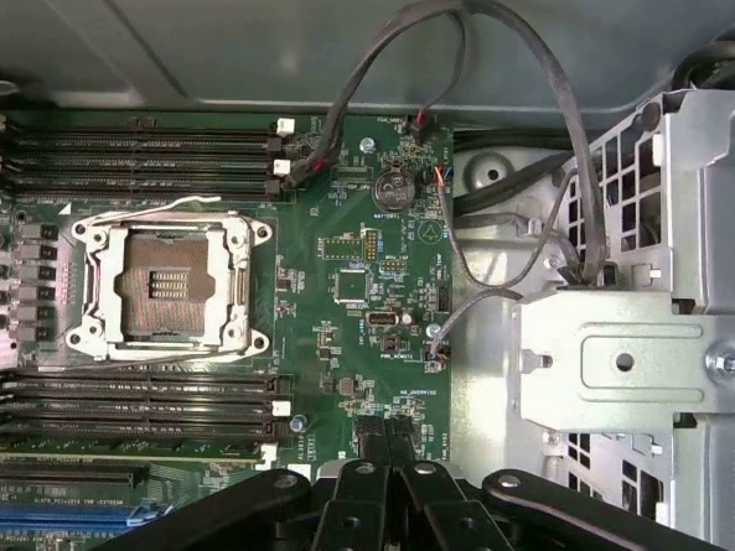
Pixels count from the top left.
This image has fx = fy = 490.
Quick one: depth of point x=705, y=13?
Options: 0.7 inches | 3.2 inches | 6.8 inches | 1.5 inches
6.8 inches
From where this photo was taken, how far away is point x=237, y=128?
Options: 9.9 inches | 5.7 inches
9.9 inches
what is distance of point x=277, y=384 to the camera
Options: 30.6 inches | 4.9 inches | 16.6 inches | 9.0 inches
9.0 inches
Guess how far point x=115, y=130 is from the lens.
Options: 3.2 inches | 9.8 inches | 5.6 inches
9.8 inches
